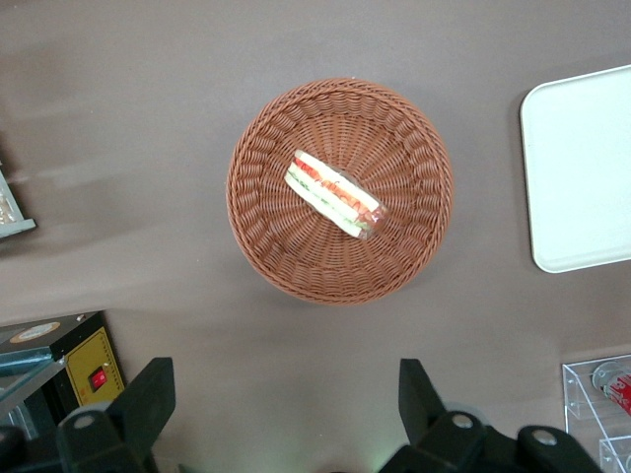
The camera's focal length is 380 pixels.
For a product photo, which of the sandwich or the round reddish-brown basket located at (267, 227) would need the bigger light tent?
the round reddish-brown basket
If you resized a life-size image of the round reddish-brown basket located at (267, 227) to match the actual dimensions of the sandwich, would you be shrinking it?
yes
